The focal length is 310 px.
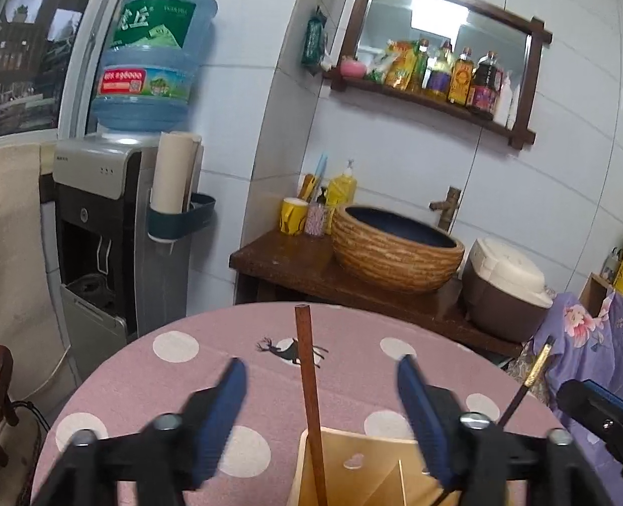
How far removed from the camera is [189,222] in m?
0.661

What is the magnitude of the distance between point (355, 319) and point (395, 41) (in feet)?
3.050

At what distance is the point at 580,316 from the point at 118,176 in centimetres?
116.7

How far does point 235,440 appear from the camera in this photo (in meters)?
0.291

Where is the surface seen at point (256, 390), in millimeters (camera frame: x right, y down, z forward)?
(-74, 180, 373)

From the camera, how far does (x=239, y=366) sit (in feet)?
0.363

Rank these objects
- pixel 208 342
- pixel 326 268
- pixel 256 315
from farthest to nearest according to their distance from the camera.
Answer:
pixel 326 268
pixel 256 315
pixel 208 342

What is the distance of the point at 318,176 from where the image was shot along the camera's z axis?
1.070 metres

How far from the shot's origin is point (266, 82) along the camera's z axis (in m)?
0.682

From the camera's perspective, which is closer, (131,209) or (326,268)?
(131,209)

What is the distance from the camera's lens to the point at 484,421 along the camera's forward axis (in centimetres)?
6.6

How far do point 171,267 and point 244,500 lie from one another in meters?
0.697

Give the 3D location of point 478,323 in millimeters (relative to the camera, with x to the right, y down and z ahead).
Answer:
(406, 164, 658)

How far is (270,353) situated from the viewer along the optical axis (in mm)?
451

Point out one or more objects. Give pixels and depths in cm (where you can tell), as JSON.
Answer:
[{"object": "pink dotted round table", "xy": [230, 336], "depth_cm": 46.4}, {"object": "gold band", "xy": [524, 388]}, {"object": "water dispenser", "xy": [120, 226]}, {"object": "brown wooden chopstick", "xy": [310, 413]}]

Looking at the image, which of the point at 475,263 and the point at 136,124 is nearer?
the point at 136,124

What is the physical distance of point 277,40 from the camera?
2.102ft

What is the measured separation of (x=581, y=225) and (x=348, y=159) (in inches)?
38.60
